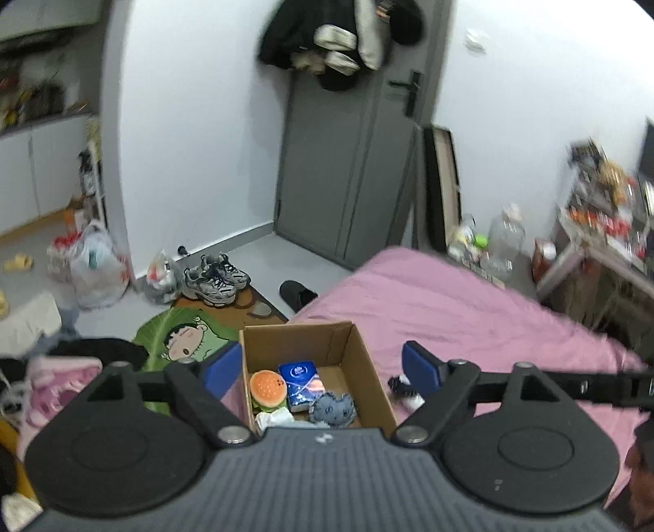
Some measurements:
| the blue tissue pack at pixel (301, 385) depth (from camera) | 386 mm |
| depth of the burger toy at pixel (268, 389) | 368 mm |
| distance between the cardboard box at pixel (370, 368) and the point at (370, 133) | 1192 mm |
| the small grey plush at pixel (332, 409) depth | 360 mm |
| direct distance the blue tissue pack at pixel (301, 385)–the burger toy at pixel (268, 389) | 45 mm |
